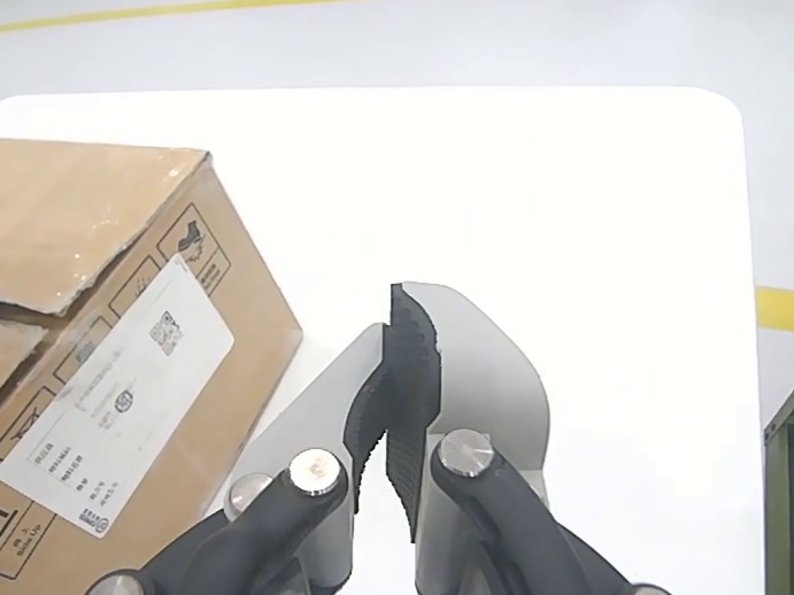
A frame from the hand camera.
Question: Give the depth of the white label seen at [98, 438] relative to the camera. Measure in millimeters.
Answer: 266 mm

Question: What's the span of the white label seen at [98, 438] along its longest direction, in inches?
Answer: 5.1 in

